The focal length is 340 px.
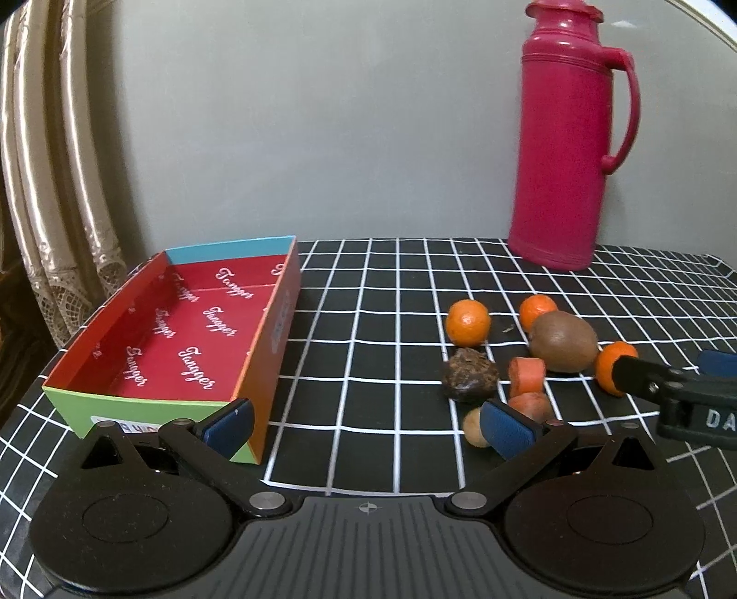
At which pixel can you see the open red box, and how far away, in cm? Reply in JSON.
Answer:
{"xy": [184, 341], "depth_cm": 29.7}

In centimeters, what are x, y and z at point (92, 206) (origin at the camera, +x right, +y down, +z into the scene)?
(-47.6, -19.2, 43.0)

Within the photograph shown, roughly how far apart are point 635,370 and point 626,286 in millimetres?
328

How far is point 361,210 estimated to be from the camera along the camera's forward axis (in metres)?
0.509

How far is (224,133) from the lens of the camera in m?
0.449

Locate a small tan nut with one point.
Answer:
[474,427]

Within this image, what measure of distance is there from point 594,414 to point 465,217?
370 millimetres

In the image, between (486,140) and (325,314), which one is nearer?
(325,314)

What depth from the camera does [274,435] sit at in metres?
0.215

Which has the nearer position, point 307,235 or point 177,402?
point 177,402

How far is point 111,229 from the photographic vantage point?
0.480 metres

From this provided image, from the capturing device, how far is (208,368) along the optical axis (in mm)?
265

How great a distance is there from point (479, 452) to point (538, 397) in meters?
0.051

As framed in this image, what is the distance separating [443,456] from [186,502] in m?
0.173

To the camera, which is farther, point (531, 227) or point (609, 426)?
point (531, 227)

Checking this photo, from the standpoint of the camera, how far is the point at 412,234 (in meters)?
0.522

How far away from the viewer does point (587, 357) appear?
0.226 meters

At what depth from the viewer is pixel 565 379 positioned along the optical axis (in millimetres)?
243

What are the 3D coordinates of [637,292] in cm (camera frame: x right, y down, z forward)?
(35.4, -3.2, 34.9)

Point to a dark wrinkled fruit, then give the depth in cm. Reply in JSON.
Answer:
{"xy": [469, 379], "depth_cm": 22.4}
